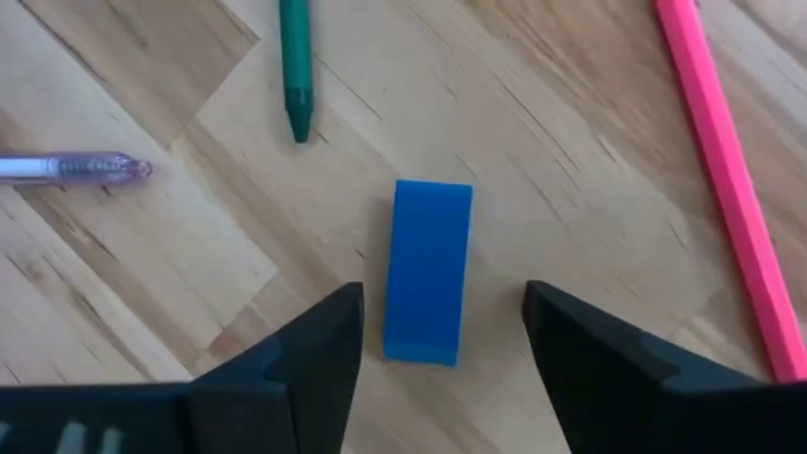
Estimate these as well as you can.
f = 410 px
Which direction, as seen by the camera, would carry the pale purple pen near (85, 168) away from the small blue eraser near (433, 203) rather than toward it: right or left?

left

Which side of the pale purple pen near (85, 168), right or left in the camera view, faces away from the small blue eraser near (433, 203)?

left

